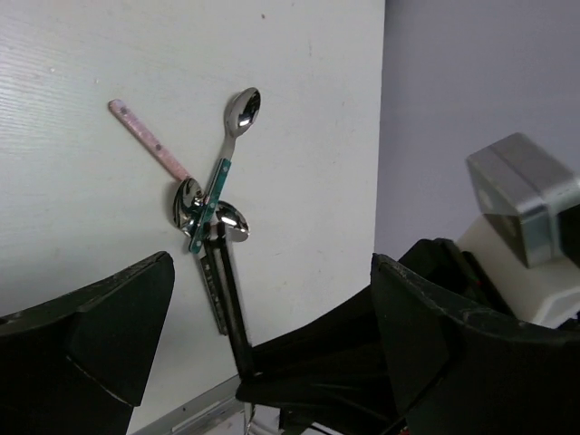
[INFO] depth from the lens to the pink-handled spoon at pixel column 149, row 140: 13.6 inches
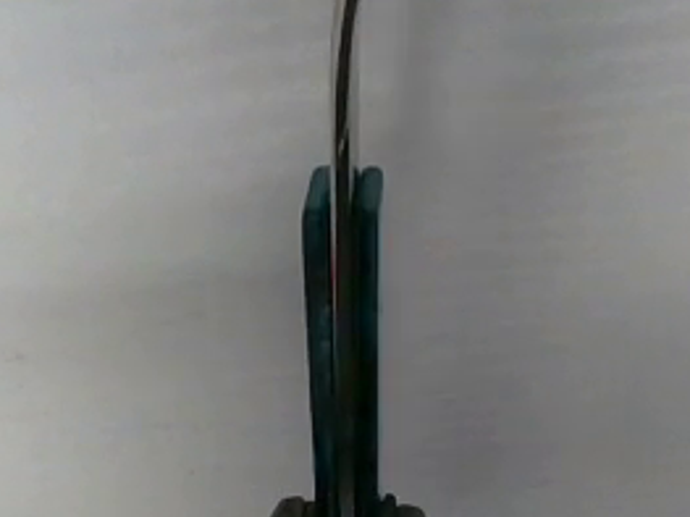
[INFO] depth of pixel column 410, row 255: 6.2 inches
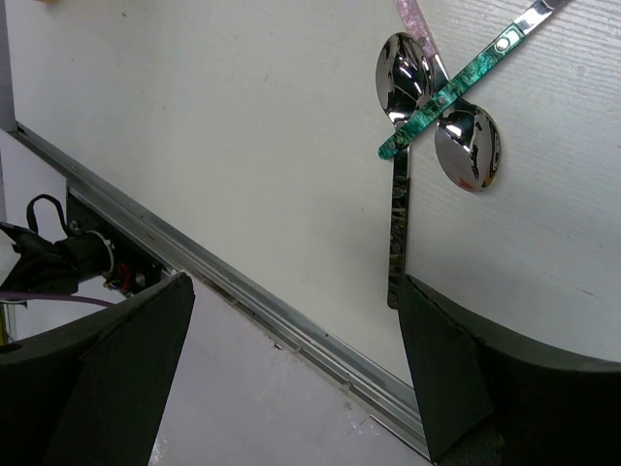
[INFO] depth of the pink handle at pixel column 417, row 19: 10.0 inches
